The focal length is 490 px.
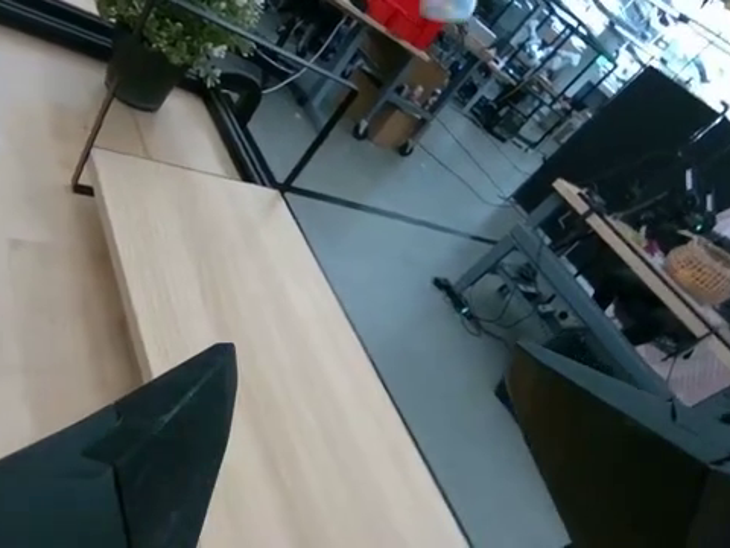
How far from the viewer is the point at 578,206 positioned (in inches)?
91.69

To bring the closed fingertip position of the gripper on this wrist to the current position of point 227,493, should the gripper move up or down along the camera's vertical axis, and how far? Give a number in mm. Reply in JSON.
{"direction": "down", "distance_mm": 103}

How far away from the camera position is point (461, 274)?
3060 mm

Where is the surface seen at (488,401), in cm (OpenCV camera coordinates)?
(56.8, 59.0, 233.2)

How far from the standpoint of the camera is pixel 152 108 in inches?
21.45

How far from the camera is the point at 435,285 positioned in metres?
2.765

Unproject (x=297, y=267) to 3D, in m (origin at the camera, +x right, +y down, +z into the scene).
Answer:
(-0.063, -0.006, 0.446)

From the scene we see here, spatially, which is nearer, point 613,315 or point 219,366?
point 219,366

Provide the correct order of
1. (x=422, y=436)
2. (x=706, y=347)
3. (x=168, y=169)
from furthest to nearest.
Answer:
(x=706, y=347)
(x=422, y=436)
(x=168, y=169)

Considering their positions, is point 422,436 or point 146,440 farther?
point 422,436

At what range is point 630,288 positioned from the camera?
108.54 inches

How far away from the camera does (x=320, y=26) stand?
3096 millimetres

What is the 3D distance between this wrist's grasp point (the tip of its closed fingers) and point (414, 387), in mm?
1969

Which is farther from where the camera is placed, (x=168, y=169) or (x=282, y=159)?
(x=282, y=159)

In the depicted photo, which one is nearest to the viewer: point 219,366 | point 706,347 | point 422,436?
point 219,366

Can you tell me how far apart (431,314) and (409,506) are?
217.7 centimetres

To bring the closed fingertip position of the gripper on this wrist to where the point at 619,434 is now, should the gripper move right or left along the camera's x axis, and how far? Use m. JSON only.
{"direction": "right", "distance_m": 0.036}

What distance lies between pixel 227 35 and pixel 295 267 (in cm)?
24.9

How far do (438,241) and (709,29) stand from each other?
2.737 metres

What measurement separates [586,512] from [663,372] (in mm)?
2772

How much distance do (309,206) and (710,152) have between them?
110.19 inches

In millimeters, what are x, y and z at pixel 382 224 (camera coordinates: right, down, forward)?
(92, -285, 2853)

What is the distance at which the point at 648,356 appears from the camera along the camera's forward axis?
251.9 centimetres

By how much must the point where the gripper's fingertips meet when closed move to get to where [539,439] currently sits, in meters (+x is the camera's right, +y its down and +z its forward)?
(0.031, 0.012, -0.015)

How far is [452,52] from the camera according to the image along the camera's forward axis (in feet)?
11.493

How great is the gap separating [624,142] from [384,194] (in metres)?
1.904

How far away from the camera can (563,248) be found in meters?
2.834
